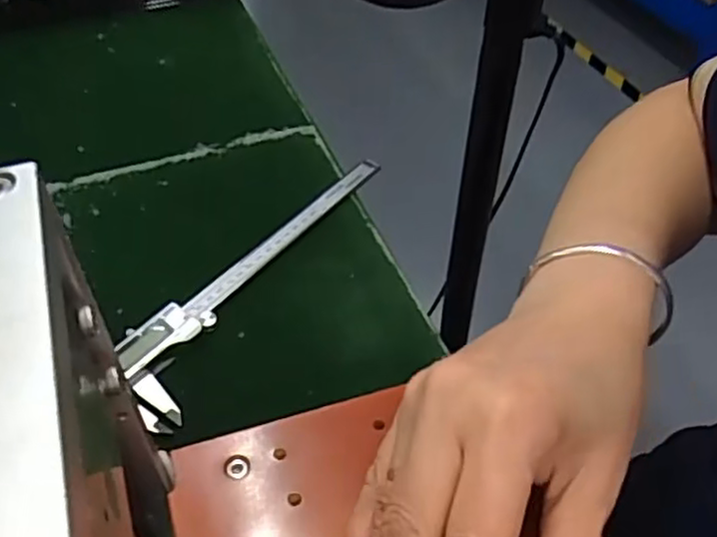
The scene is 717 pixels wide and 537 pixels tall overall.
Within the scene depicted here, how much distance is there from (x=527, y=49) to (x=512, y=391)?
0.505m

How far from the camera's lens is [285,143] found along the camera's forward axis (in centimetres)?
60.1

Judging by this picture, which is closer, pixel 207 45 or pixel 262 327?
pixel 262 327

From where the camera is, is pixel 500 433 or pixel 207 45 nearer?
pixel 500 433

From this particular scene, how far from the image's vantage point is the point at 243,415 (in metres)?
0.410

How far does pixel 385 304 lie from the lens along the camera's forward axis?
0.472 metres

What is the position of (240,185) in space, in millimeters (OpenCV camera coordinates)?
(-97, -65, 579)

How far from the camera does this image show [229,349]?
1.449ft

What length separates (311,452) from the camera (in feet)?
0.860

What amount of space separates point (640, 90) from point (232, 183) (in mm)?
1845

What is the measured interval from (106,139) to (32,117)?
0.218 ft

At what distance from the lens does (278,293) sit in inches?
18.64

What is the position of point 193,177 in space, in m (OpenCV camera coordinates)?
(-0.134, -0.071, 0.574)

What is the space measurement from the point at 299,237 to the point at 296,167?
9.9 centimetres

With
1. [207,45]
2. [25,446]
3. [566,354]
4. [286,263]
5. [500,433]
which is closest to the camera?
[25,446]

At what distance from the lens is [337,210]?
1.759 feet

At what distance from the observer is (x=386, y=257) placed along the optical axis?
1.655ft

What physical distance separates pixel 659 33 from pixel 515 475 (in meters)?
2.116

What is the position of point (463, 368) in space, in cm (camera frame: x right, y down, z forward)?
(3.1, 3.1, 21.3)

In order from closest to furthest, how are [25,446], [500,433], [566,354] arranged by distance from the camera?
[25,446] < [500,433] < [566,354]

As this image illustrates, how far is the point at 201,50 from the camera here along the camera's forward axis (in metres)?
0.724

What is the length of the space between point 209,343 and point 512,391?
0.914 feet

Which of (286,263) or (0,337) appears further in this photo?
(286,263)
